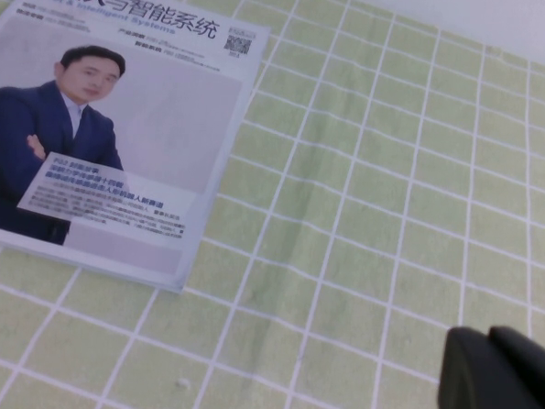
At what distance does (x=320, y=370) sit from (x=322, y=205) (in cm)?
12.3

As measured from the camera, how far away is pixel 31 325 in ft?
1.012

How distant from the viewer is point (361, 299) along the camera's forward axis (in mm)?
363

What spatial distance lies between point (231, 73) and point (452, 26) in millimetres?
248

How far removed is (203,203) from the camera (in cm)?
38.2

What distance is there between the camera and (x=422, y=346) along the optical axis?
351 mm

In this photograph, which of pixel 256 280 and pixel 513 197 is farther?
pixel 513 197

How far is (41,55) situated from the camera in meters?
0.433

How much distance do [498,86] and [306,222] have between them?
26.6 cm

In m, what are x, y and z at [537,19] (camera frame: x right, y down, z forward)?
(0.251, -0.175, 0.541)

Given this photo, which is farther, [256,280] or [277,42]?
[277,42]

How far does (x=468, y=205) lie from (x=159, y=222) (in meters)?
0.235

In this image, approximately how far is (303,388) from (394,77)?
0.307 m

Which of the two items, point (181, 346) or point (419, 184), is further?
point (419, 184)

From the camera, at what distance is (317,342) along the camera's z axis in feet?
1.107

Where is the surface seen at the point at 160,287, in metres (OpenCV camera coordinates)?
(-0.068, 0.051, 0.337)

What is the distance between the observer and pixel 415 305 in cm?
36.9

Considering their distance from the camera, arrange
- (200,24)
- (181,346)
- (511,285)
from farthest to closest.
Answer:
(200,24) > (511,285) > (181,346)

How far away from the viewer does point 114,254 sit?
13.52 inches

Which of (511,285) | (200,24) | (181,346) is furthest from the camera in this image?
(200,24)

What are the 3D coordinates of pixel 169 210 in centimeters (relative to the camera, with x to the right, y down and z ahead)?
(-6.9, 0.4, 37.2)

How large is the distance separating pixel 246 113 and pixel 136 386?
23.1 centimetres

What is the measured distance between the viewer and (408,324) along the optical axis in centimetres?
35.9
